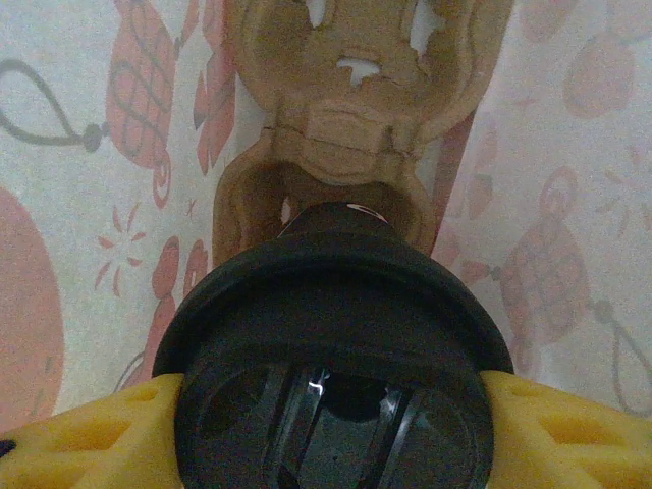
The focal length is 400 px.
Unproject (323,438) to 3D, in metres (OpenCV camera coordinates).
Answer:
(-0.001, 0.038, 0.077)

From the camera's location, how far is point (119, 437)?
2.62 inches

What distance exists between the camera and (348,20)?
169mm

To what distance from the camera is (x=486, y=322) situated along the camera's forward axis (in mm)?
87

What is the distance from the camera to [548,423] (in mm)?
69

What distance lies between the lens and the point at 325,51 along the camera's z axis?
172 millimetres

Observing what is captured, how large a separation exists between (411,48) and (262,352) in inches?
6.07

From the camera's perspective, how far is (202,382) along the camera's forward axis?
7.2 cm

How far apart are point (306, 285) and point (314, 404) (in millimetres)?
23

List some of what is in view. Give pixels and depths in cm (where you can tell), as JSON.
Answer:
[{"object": "lidded coffee cup", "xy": [331, 346], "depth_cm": 6.9}, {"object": "cardboard carrier", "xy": [357, 102]}]

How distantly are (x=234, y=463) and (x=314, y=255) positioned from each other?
0.145 ft

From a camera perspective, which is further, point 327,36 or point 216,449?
point 327,36

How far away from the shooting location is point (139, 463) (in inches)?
2.68

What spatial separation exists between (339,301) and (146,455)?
0.146ft

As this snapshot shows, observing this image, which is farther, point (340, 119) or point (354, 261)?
point (340, 119)

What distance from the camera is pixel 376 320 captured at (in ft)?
0.246

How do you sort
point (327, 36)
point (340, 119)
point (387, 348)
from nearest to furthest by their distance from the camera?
point (387, 348)
point (340, 119)
point (327, 36)

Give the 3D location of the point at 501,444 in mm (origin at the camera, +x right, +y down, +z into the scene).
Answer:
(35, 40, 78)
